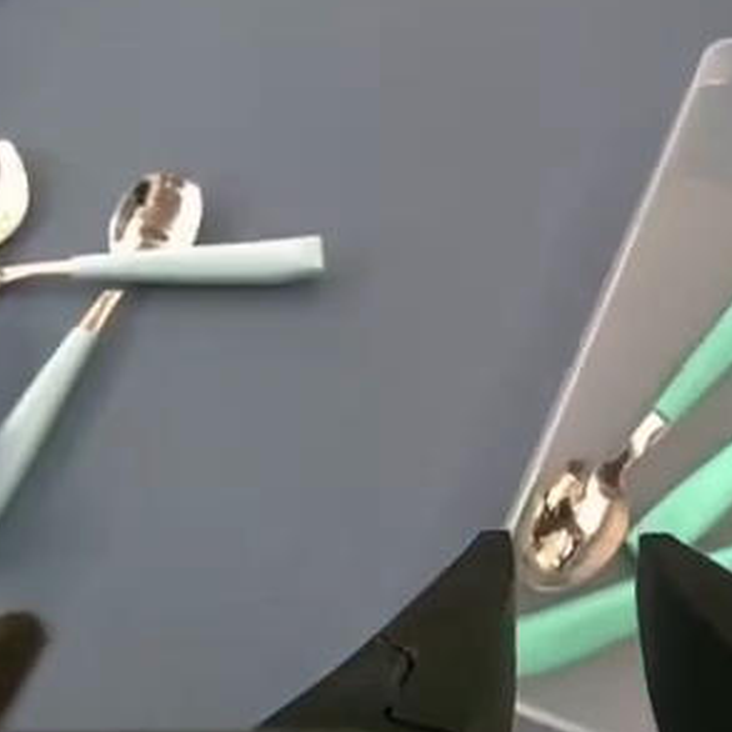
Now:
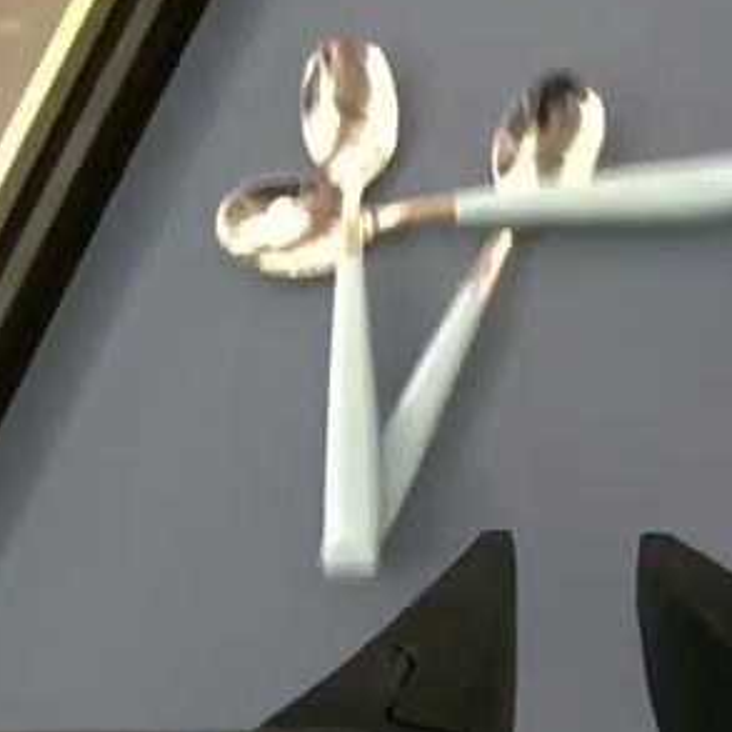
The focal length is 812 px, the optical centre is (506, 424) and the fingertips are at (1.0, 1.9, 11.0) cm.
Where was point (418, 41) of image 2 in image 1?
[51, 142]
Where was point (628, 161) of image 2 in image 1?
[222, 240]
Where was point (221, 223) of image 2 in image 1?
out of view
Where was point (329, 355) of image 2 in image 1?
out of view
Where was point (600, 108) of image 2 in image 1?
[198, 197]
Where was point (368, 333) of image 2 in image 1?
out of view
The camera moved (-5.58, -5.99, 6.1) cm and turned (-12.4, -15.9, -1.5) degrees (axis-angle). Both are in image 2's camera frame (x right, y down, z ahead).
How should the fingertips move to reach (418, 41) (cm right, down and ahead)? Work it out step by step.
In image 1: (51, 142)
Lens distortion: small
With the camera's turn undone = (51, 142) rotated by (12.4, 15.9, 1.5) degrees = (293, -39)
Shift in x = 293 - 418 = -125 px
Pixels from centre = 293 - 506 = -213 px
Depth = (focal length * move right - pixels from centre * move ahead) / shift = (812 * (-5.58) - (-213) * 6.1) / (-125) = (-4530.96 - (-1299.3)) / (-125) = -3231.66 / (-125) = 25.9 cm
Right of the camera = (x - centre x) * depth / focal length = (418 - 506) * 25.9 / 812 = -2.8 cm
Down from the camera = (y - centre y) * depth / focal length = (41 - 424) * 25.9 / 812 = -12.2 cm
Offset = (right, down, depth) - fingertips = (-2.8, -12.2, 25.9) - (1.0, 1.9, 11.0) = (-3.8, -14.1, 14.9) cm
Between the fingers? no
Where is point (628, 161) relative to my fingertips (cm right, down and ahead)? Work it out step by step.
In image 1: (222, 240)
Lens distortion: small
With the camera's turn undone = (222, 240) rotated by (12.4, 15.9, 1.5) degrees = (454, 53)
Shift in x = 454 - 628 = -174 px
Pixels from centre = 454 - 506 = -52 px
Depth = (focal length * move right - pixels from centre * move ahead) / shift = (812 * (-5.58) - (-52) * 6.1) / (-174) = (-4530.96 - (-317.2)) / (-174) = -4213.76 / (-174) = 24.2 cm
Right of the camera = (x - centre x) * depth / focal length = (628 - 506) * 24.2 / 812 = 3.6 cm
Down from the camera = (y - centre y) * depth / focal length = (161 - 424) * 24.2 / 812 = -7.8 cm
Offset = (right, down, depth) - fingertips = (3.6, -7.8, 24.2) - (1.0, 1.9, 11.0) = (2.6, -9.7, 13.2) cm
Between the fingers? no
